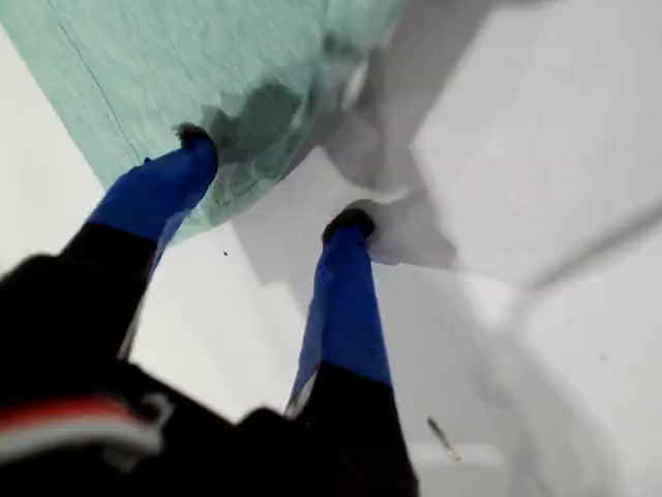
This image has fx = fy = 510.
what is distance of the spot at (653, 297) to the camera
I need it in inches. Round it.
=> 4 in
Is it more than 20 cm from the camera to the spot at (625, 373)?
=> nope
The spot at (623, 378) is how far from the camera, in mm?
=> 124 mm
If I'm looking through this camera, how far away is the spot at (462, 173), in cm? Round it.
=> 12 cm
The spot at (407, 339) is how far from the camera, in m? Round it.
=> 0.15 m
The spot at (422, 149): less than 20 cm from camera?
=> yep
